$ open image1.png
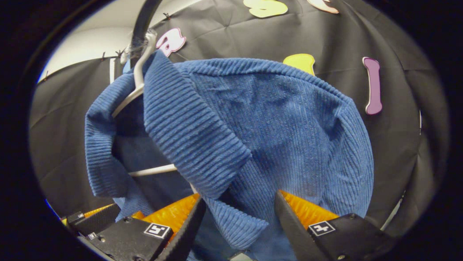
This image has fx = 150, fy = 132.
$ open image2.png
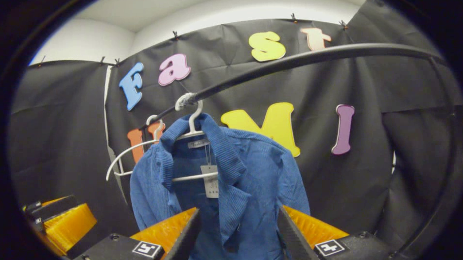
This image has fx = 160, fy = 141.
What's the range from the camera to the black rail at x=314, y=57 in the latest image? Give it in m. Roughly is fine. 0.13
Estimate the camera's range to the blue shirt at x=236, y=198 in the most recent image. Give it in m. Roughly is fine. 0.24
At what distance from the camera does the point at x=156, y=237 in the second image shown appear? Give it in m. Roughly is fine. 0.07
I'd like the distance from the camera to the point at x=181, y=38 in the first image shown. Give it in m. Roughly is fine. 0.54
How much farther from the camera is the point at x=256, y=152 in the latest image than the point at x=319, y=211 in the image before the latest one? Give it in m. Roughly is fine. 0.20
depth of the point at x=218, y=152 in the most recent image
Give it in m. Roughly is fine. 0.25
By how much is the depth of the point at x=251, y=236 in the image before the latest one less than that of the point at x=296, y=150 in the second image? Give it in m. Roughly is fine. 0.60
